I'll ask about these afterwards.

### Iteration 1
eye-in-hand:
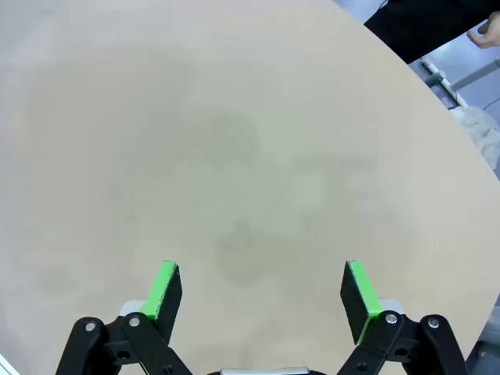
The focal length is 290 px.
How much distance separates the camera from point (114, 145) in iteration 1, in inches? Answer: Approx. 10 inches
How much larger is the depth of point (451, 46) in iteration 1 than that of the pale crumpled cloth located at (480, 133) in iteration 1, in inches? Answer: Approx. 29 inches

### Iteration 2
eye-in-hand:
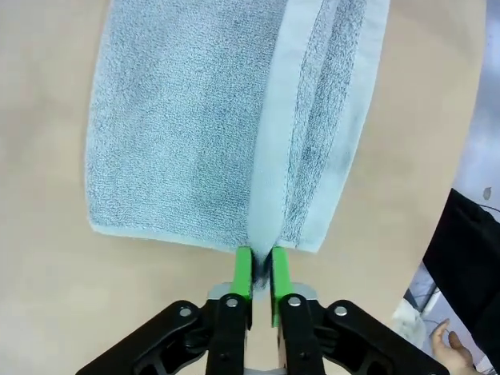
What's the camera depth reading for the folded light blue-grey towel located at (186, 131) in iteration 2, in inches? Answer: Approx. 7 inches
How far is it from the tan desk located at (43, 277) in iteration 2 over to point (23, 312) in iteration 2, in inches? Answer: Approx. 3 inches

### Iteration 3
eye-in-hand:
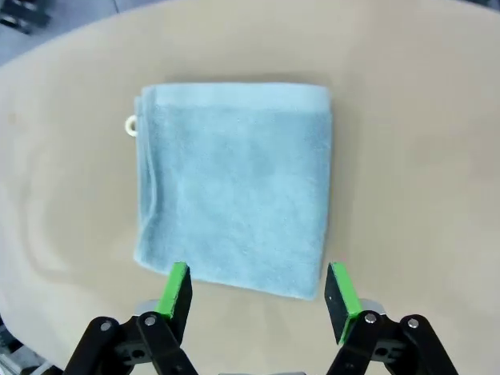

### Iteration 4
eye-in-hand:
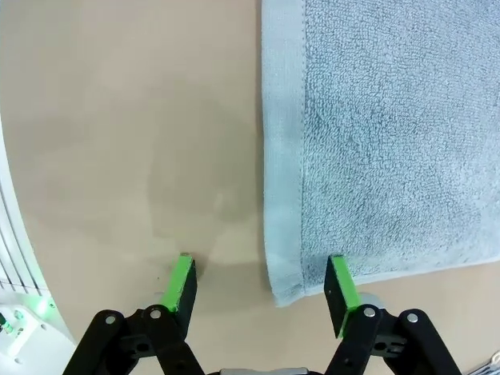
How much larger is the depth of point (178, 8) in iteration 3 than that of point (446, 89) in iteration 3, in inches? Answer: Approx. 2 inches
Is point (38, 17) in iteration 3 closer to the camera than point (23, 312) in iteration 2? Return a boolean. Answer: False
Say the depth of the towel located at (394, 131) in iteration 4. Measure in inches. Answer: Approx. 5 inches
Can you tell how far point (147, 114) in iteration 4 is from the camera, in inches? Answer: Approx. 5 inches
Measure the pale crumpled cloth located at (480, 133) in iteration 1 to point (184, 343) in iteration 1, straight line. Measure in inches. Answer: Approx. 45 inches
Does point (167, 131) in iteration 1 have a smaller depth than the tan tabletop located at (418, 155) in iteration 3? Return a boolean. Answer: False
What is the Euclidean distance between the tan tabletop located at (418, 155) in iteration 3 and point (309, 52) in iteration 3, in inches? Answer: Approx. 5 inches
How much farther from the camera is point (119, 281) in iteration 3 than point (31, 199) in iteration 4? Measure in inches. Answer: 8 inches
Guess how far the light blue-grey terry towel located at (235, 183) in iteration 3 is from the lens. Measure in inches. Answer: Approx. 10 inches
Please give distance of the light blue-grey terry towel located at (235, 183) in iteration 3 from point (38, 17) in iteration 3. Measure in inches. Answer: Approx. 81 inches
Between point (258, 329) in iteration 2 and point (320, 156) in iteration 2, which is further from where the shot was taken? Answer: Point (258, 329) in iteration 2
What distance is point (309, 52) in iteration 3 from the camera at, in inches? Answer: Approx. 9 inches
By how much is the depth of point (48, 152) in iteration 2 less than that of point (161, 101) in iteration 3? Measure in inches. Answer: 3 inches
